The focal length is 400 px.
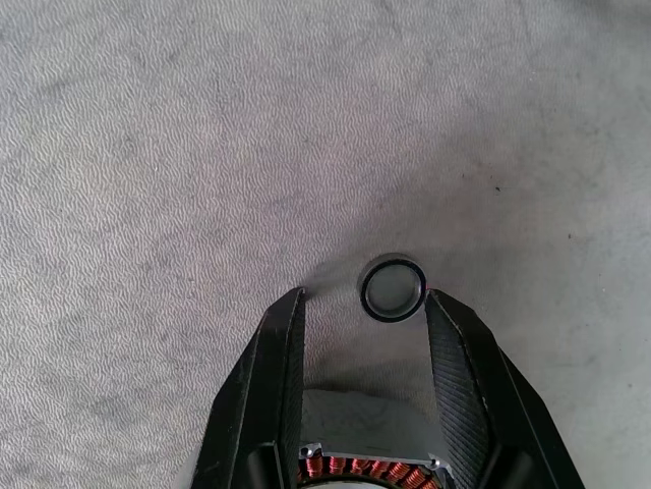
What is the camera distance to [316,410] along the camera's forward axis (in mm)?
96

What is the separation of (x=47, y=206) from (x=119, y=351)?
0.041m

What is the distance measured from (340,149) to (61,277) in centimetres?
7.7

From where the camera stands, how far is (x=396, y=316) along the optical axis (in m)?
0.114

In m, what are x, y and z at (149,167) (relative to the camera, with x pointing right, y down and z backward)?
(-0.041, -0.018, -0.095)

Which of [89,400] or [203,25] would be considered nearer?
[203,25]

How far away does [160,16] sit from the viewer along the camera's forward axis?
87 millimetres

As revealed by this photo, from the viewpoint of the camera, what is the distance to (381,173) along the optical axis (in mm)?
104

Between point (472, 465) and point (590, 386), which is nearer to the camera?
point (472, 465)

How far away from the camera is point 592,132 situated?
4.30 inches

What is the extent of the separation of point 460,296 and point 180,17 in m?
0.100

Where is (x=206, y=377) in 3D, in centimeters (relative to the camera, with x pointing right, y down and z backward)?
(-3.2, 3.8, -11.2)

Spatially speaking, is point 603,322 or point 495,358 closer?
point 495,358

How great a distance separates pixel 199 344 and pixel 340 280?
0.138ft

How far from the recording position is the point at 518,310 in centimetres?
12.1

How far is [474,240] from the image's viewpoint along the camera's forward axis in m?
0.113

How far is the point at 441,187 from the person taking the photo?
0.107m
